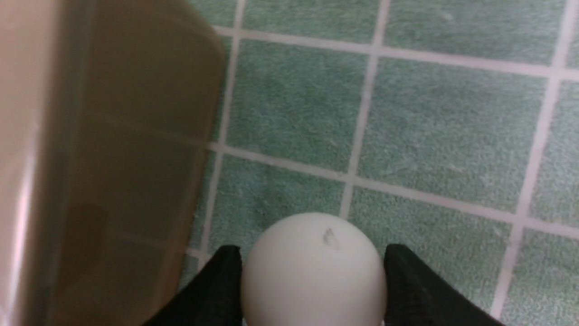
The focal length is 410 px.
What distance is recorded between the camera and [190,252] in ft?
0.498

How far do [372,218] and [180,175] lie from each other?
6.2 centimetres

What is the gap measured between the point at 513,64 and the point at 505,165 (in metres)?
0.028

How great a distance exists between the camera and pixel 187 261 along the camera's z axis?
15.3 centimetres

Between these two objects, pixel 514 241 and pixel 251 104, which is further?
pixel 251 104

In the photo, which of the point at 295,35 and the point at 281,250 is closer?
the point at 281,250

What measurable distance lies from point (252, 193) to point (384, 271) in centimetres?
5.3

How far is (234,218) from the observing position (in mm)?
145

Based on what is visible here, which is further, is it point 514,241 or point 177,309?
point 514,241

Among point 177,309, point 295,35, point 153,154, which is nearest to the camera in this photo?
point 177,309

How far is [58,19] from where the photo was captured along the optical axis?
0.068 m

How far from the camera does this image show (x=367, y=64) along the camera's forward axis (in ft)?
0.414

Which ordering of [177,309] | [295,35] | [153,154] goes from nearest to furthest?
[177,309]
[153,154]
[295,35]

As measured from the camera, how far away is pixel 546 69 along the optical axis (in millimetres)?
110

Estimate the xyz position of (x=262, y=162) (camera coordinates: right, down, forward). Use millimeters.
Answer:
(-12, -3, 140)

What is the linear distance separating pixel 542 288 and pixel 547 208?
0.073ft

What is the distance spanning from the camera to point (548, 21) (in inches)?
4.31

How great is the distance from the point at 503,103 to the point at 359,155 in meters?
0.043

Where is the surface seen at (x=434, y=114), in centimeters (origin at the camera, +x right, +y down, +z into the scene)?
(4.0, -1.6, 12.1)

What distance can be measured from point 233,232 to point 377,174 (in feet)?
0.179

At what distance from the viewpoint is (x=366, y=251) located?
10.4 cm

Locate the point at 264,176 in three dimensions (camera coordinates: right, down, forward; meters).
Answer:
(-0.011, 0.002, 0.140)

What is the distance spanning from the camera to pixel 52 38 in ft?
0.223
